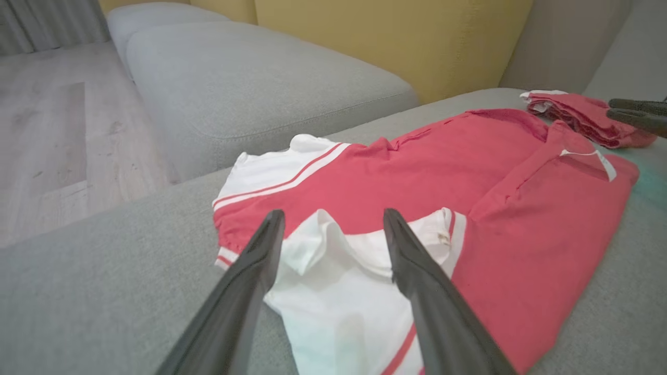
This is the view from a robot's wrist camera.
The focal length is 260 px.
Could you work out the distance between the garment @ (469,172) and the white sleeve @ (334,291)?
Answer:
7.6 inches
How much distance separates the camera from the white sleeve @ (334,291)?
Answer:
5.7 inches
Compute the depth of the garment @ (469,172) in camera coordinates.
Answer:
10.0 inches
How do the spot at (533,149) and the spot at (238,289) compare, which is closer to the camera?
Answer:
the spot at (238,289)
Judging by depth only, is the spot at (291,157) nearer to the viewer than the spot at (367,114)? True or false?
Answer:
true
